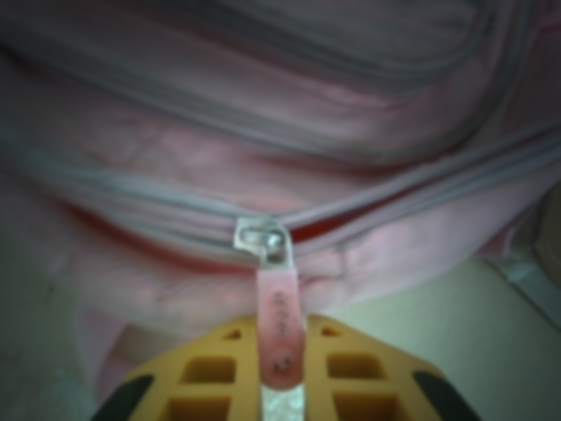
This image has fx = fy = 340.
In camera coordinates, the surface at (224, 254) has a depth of 4.7 inches.
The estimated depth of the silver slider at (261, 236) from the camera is 4.2 inches.
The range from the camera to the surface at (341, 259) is 4.7 inches.
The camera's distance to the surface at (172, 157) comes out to 5.4 inches.
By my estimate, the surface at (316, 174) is 6.1 inches from the camera.
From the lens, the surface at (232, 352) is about 2.9 inches away.
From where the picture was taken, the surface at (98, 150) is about 5.1 inches away.
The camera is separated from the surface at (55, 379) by 5.3 inches.
